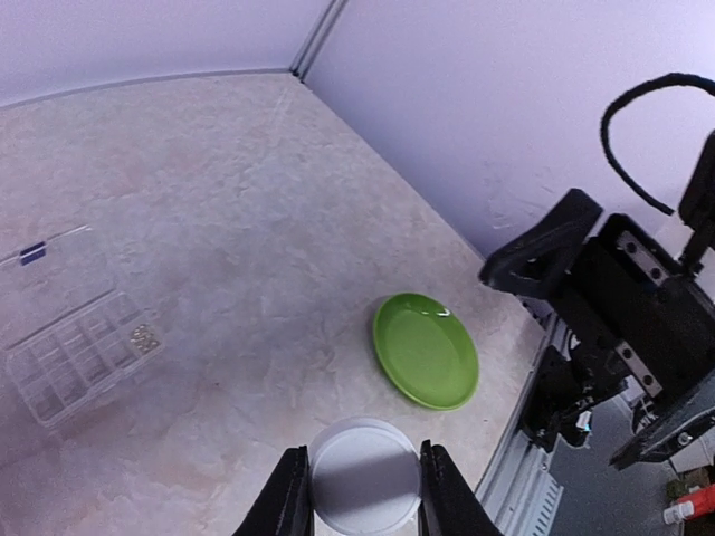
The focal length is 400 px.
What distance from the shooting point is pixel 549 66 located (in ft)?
1.772

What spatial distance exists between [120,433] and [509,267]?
0.944 ft

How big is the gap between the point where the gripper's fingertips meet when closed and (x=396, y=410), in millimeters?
310

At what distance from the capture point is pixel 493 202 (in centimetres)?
69.6

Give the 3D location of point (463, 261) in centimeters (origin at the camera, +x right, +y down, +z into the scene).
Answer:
(16.8, -1.1, 62.3)

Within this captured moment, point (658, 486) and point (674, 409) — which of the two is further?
point (658, 486)

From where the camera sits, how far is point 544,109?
1.890ft

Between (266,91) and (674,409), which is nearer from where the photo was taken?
(674,409)

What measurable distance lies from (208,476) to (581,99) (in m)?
0.701

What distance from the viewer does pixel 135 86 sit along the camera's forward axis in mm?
479

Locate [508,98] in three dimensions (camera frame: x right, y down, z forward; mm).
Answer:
(258, -292, 603)

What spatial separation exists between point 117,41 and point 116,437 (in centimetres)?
52.7

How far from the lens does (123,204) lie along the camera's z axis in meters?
0.364

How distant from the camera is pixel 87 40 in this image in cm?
39.2

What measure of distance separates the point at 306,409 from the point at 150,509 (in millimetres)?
165

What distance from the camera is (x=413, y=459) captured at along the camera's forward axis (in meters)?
0.088

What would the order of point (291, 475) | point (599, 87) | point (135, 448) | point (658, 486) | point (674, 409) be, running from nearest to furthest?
point (291, 475) < point (674, 409) < point (135, 448) < point (599, 87) < point (658, 486)

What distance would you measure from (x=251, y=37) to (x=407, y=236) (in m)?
0.470

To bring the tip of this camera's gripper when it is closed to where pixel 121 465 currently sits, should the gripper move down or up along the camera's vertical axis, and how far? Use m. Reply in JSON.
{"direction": "down", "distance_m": 0.094}

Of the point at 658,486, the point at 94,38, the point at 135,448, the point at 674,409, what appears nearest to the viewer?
the point at 674,409

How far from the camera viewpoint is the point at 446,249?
2.023 ft

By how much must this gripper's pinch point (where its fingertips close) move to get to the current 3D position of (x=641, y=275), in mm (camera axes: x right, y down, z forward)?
(140, -47, 68)

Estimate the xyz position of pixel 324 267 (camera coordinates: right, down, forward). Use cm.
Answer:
(-4.0, -0.1, 45.9)

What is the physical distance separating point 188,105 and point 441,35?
17.89 inches

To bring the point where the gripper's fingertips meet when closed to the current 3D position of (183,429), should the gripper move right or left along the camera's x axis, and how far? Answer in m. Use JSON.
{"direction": "left", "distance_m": 0.139}

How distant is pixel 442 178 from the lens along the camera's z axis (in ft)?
2.413

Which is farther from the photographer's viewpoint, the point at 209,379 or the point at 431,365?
the point at 431,365
